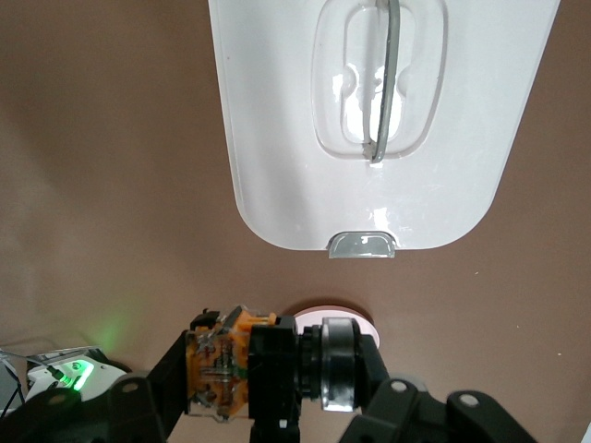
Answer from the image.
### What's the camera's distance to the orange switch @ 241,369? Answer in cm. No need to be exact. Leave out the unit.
13

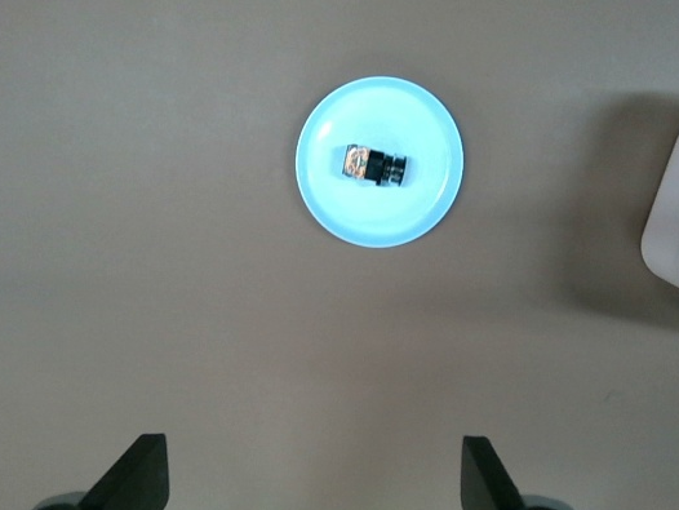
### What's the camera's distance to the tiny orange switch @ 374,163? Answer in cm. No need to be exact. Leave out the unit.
55

